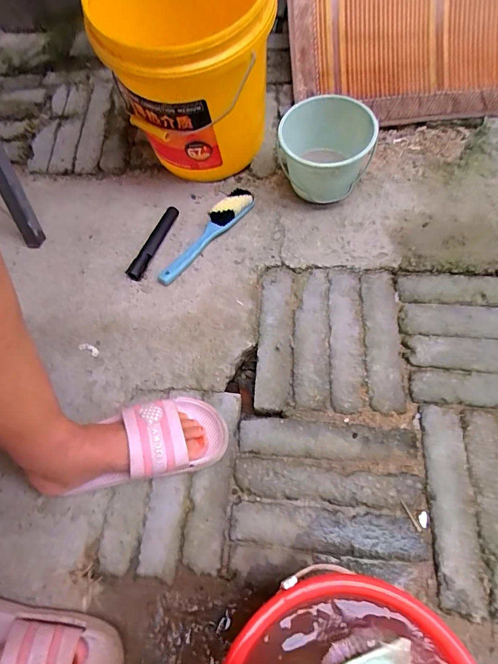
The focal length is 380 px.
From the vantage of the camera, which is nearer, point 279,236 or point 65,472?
point 65,472

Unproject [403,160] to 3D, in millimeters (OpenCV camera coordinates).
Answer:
(295, -330, 724)

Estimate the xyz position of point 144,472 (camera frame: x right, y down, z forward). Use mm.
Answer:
(-123, 165, 443)

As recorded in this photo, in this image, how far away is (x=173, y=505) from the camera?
1.568 ft

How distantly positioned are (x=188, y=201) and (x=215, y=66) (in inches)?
9.31

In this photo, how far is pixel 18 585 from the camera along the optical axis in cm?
44.9

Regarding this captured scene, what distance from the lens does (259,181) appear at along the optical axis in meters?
0.720

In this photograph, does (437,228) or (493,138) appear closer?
(437,228)

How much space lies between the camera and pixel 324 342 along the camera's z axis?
1.879ft

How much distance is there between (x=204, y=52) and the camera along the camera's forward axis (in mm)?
509

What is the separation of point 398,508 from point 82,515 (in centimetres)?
39.7

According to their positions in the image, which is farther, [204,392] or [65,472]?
[204,392]

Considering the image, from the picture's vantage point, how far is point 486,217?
64.9cm

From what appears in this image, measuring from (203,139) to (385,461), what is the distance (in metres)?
0.571

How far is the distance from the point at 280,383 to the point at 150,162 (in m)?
0.526

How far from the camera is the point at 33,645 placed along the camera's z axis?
0.381 metres

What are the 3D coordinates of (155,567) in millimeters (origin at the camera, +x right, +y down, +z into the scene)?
(-113, 283, 452)

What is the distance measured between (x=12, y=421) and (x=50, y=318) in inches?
11.67

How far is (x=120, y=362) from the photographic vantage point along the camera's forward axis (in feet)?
1.854

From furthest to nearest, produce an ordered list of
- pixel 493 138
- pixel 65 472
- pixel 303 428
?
pixel 493 138 → pixel 303 428 → pixel 65 472

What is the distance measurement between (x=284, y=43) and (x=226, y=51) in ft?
1.392

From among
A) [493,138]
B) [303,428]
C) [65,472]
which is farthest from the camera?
[493,138]

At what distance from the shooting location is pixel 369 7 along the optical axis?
696 mm
